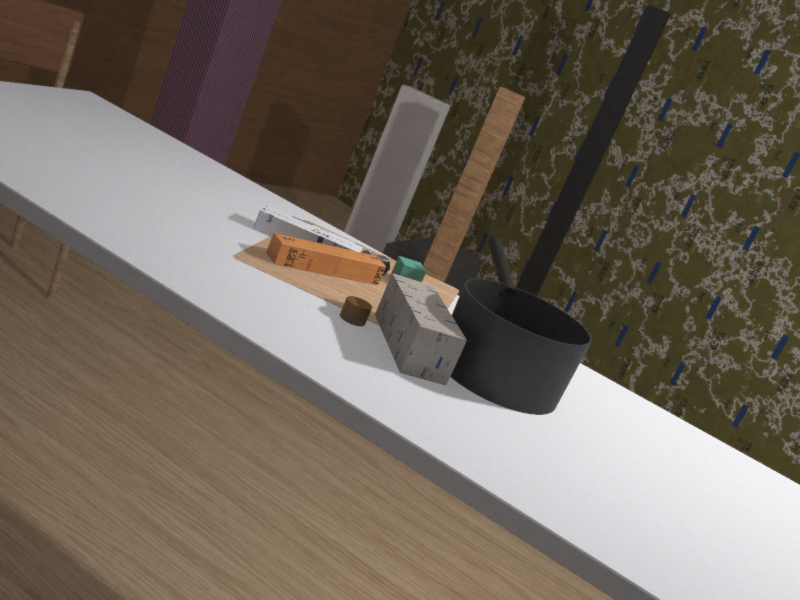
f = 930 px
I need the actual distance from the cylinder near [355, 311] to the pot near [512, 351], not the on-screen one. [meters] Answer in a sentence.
The estimated distance from the pot near [512, 351] to the cylinder near [355, 311] is 0.24 metres.
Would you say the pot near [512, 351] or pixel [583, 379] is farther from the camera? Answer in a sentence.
For the pot near [512, 351] versus pixel [583, 379], the deeper object is pixel [583, 379].
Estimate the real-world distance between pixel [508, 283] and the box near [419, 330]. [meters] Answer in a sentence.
Taking depth into account, pixel [508, 283] and the box near [419, 330] are 0.26 metres apart.
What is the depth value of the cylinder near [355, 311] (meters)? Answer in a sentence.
Relative to the camera, the cylinder near [355, 311] sits at a depth of 1.34 metres.
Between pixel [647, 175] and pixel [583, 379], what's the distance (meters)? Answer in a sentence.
Taking depth into account, pixel [647, 175] and pixel [583, 379] are 2.86 metres apart.
